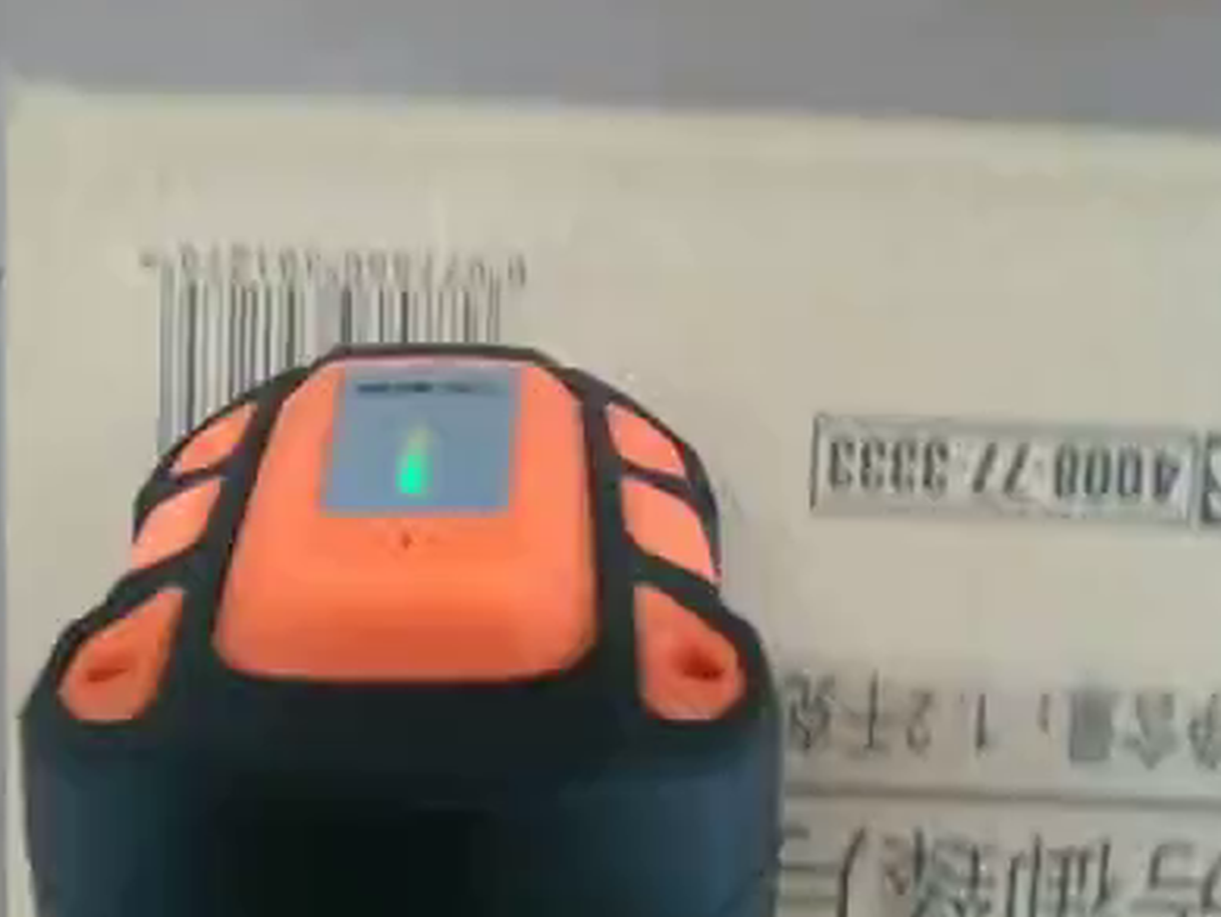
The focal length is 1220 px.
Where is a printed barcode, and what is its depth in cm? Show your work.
Position in the image: (246, 312)
Edge pixels: (161, 347), (512, 322)
Size in pixels = √((512 − 161)² + (347 − 322)²) = 352 px
Real size ≈ 5.4 cm
Distance = focal length × real size ÷ size in pixels = 1220 × 5.4 ÷ 352 = 18.7 cm
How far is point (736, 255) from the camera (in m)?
0.181
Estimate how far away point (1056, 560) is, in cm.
18.2
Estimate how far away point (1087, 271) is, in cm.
18.0
